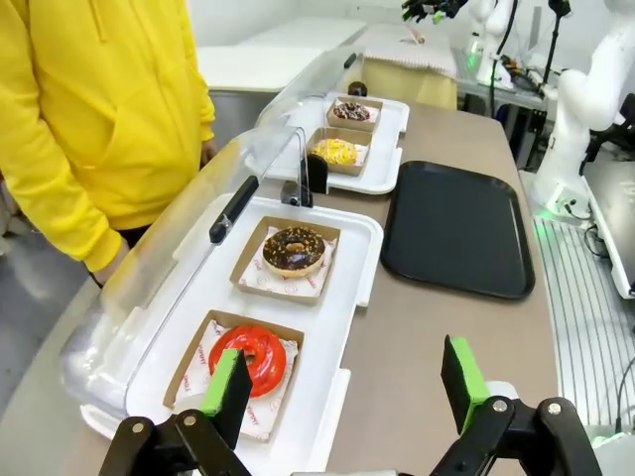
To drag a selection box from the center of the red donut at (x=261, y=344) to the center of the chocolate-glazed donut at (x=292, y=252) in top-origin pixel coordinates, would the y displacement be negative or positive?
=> Negative
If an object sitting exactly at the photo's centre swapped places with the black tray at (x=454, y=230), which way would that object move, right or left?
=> Right
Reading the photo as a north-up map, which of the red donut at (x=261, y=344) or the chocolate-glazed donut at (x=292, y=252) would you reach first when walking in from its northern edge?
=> The chocolate-glazed donut
